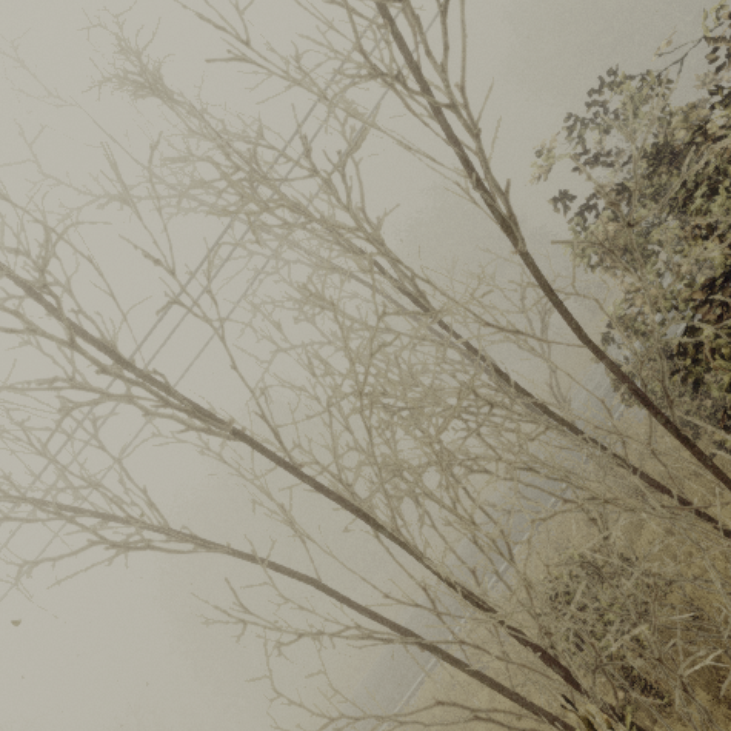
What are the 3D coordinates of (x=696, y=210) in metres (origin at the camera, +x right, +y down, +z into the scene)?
(3.41, -1.60, 5.04)

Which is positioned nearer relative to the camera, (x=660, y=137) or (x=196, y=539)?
(x=196, y=539)

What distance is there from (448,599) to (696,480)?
38.1ft

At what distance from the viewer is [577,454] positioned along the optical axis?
646 inches

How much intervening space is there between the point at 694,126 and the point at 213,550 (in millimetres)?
6746

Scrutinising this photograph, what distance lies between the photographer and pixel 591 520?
5131 mm

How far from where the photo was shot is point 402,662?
1870cm

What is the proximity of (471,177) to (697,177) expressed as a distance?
2.62 metres

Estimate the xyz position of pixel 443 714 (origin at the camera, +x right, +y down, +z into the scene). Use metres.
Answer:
(2.02, 8.99, 12.55)

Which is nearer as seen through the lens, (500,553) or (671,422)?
(500,553)

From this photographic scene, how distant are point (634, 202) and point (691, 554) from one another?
7.42 meters

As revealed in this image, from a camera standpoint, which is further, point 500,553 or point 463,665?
point 463,665

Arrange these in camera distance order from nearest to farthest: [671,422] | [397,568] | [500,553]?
[500,553] < [671,422] < [397,568]

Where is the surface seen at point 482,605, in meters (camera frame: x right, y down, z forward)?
(1.12, 2.29, 4.66)

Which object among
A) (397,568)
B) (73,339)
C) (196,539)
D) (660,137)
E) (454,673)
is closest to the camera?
(73,339)

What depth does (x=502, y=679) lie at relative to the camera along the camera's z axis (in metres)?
10.9

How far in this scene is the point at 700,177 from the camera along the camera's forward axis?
16.3 ft

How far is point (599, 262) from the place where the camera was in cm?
705

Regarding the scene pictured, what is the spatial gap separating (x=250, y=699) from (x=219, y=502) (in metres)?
18.6

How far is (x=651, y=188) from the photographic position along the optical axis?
21.4ft
